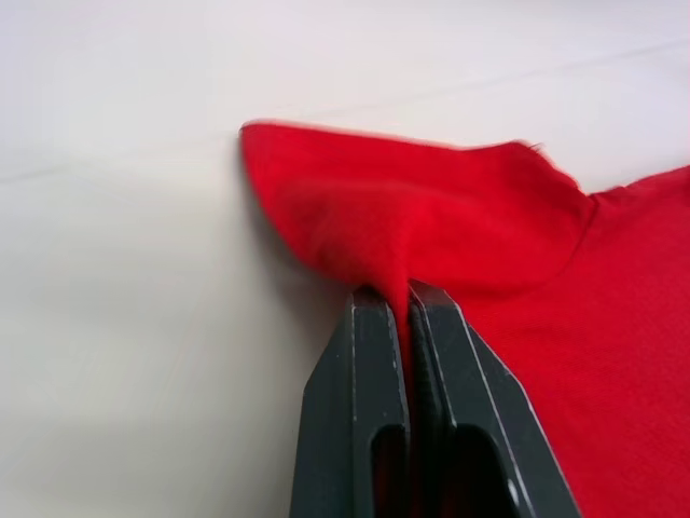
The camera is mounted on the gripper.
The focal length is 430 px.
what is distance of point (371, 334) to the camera Roughly 6.6 cm
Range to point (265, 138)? Roughly 14.7 cm
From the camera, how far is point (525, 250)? Roughly 13.0 cm
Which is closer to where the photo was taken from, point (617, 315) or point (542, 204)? Point (617, 315)
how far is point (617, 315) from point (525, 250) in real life Roughly 3.1 cm
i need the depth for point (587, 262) Roughly 13.4 cm
